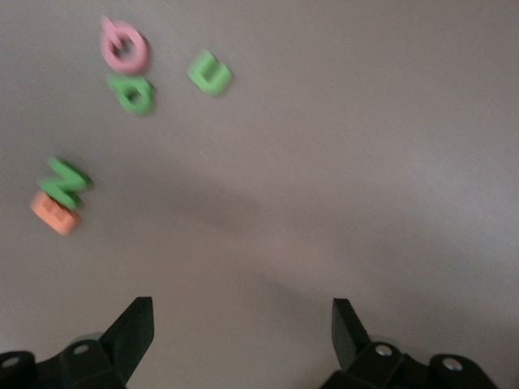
The orange letter located at (56, 212) width?
[A] 0.020 m
[B] 0.036 m
Answer: A
camera to the green rounded letter located at (134, 92) distance pls
[A] 0.391 m
[B] 0.089 m
[C] 0.239 m
[D] 0.146 m
Answer: C
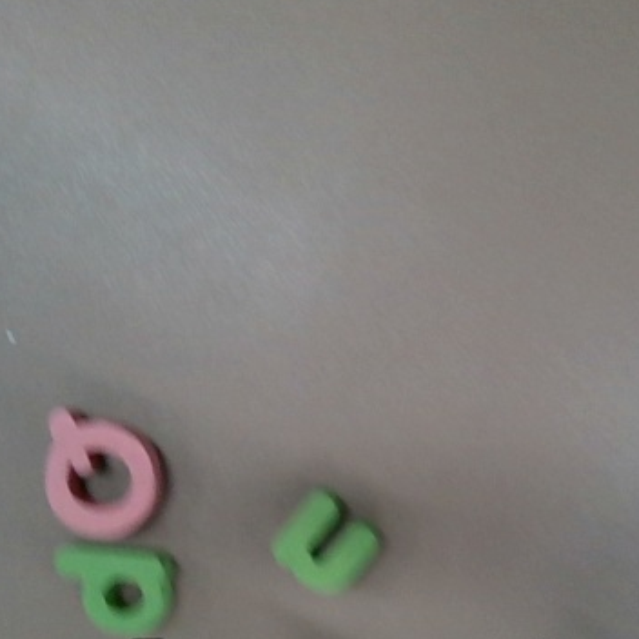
The green foam U-shaped letter width?
Answer: 0.027 m.
camera to the green foam U-shaped letter distance pls
[A] 0.370 m
[B] 0.208 m
[C] 1.180 m
[D] 0.661 m
Answer: B
